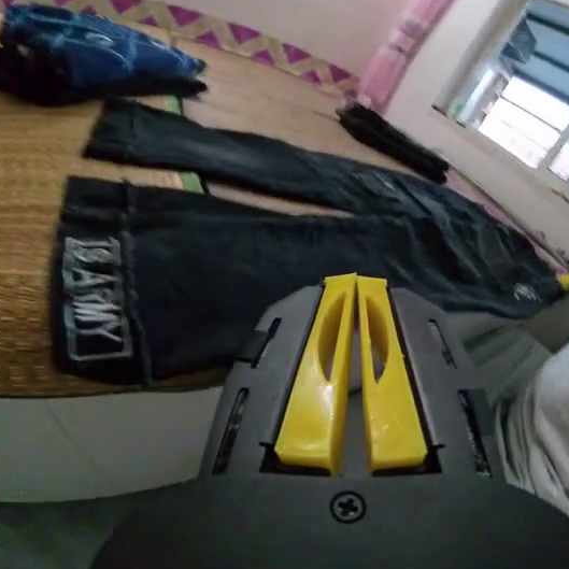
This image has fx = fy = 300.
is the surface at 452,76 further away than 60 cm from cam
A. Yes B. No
A
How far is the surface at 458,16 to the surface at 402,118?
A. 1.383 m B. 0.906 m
B
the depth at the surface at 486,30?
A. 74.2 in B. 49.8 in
B
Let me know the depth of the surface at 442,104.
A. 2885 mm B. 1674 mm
B
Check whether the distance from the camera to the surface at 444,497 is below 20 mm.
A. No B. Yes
A
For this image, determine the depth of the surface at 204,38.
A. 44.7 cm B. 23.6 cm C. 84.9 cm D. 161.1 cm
D
